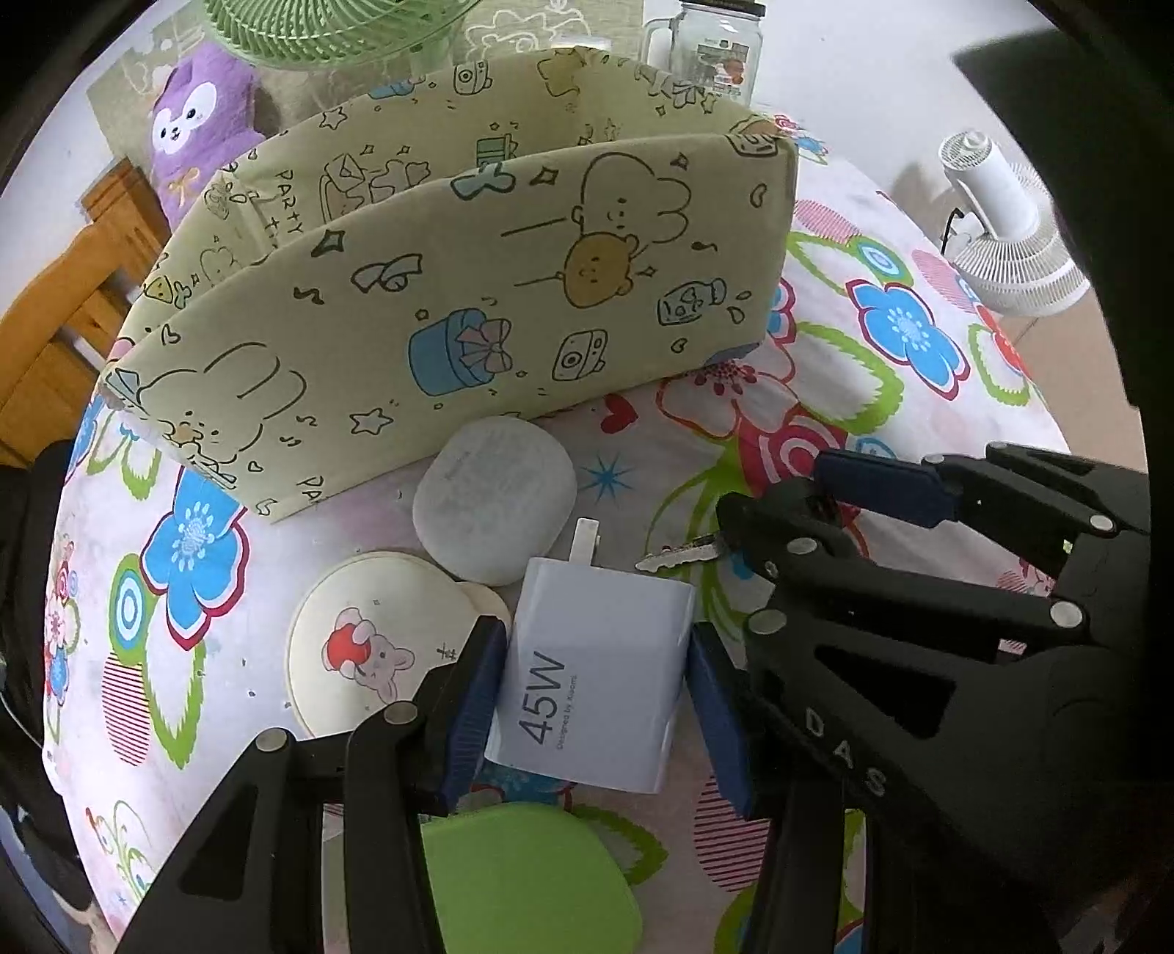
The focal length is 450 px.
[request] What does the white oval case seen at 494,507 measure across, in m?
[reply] 0.046 meters
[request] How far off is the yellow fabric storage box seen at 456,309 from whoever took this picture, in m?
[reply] 0.096 meters
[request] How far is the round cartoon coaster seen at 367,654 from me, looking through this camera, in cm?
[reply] 12.3 centimeters
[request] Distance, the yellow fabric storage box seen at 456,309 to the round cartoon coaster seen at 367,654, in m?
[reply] 0.103 meters
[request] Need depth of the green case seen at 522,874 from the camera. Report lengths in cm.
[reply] 10.0 centimeters
